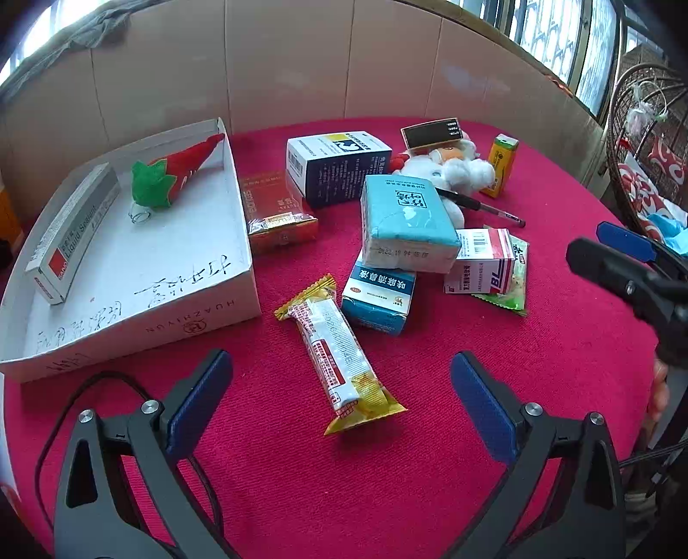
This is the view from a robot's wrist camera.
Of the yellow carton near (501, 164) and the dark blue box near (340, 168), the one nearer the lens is the dark blue box.
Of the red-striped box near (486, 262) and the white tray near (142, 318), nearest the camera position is the white tray.
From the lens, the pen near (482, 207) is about 21 cm away.
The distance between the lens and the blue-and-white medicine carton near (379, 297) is 14 cm.
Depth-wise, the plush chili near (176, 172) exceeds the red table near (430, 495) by 10 cm.
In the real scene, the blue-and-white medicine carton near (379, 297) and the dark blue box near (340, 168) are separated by 12 cm, point to point.
